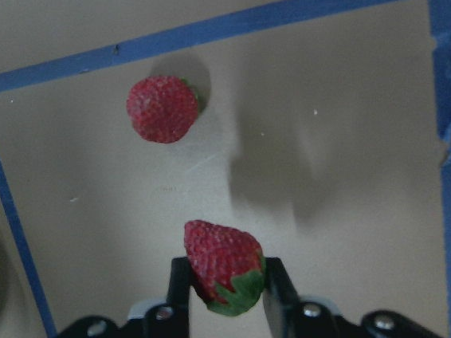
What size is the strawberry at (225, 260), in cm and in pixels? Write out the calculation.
True size ≈ 3.6 cm
Edges: (218, 225), (237, 314)
Apparent size = √((237 - 218)² + (314 - 225)²) = 91 px
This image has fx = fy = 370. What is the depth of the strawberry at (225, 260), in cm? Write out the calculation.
Distance = focal length × true size / apparent size = 370 × 3.6 / 91 = 14.6 cm
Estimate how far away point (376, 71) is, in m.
0.15
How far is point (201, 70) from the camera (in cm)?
16.9
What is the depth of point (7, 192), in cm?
22.5
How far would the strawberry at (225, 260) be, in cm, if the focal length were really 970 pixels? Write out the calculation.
Distance = focal length × true size / apparent size = 970 × 3.6 / 91 = 38.4 cm
